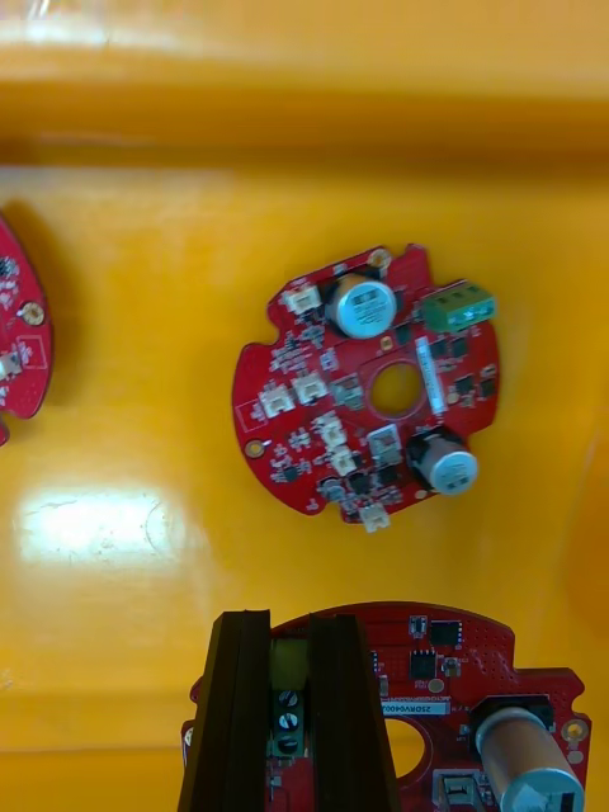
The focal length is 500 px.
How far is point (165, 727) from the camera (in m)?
0.235
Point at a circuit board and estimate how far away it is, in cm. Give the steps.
Location: (307, 415)
Endpoints: (275, 495), (440, 287)
Size in the image = √((440 − 275)² + (495 − 287)²) = 265 px
True size ≈ 8.5 cm
Distance = focal length × true size / size in the image = 500 × 8.5 / 265 = 16.0 cm
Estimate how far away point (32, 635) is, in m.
0.208
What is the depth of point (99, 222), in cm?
14.3
